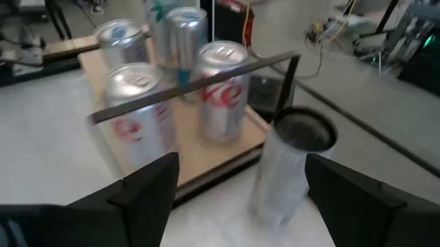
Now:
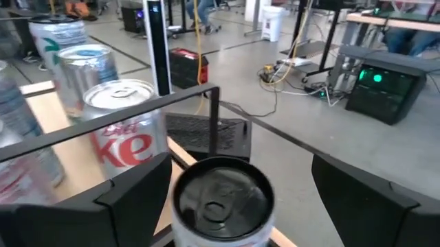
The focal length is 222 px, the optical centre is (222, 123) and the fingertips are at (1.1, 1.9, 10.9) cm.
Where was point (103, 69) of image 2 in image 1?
[200, 29]
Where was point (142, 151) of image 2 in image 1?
[235, 97]
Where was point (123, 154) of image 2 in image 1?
[223, 97]
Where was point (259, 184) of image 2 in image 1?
[326, 128]
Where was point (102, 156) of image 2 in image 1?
[206, 97]
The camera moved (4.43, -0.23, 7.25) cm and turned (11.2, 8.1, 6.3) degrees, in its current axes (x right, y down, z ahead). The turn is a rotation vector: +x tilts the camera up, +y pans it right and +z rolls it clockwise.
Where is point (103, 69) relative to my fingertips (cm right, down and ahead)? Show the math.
Match in image 1: (200, 29)
Lens distortion: small
Corrected for the turn = (200, 29) rotated by (-11.2, -8.1, -6.3) degrees = (162, 80)
Parallax in x = 162 - 103 = 59 px
Pixels from centre = 162 - 222 = -60 px
Depth = (focal length × move right - pixels from centre × move ahead) / parallax = (222 × 4.43 - (-60) × 7.25) / 59 = (983.46 - (-435)) / 59 = 1418.46 / 59 = 24.0 cm
Right of the camera ≈ -13.0 cm
Down from the camera ≈ -6.0 cm
From the fingertips = (right, down, depth) - fingertips = (-13.0, -6.0, 24.0) - (1.1, 1.9, 10.9) = (-14.1, -7.9, 13.1) cm
If I closed now, would that point be between the fingertips? no
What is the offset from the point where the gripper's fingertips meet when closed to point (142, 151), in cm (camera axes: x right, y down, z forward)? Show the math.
Match in image 1: (235, 97)
Lens distortion: small
Corrected for the turn = (235, 97) rotated by (-11.2, -8.1, -6.3) degrees = (203, 141)
Parallax in x = 203 - 142 = 61 px
Pixels from centre = 203 - 222 = -19 px
Depth = (focal length × move right - pixels from centre × move ahead) / parallax = (222 × 4.43 - (-19) × 7.25) / 61 = (983.46 - (-137.75)) / 61 = 1121.21 / 61 = 18.4 cm
Right of the camera = (x - centre x) × depth / focal length = (142 - 222) × 18.4 / 222 = -6.6 cm
Down from the camera = (y - centre y) × depth / focal length = (151 - 123) × 18.4 / 222 = 2.3 cm
From the fingertips = (right, down, depth) - fingertips = (-6.6, 2.3, 18.4) - (1.1, 1.9, 10.9) = (-7.7, 0.4, 7.5) cm
If I closed now, would that point be between the fingertips? no
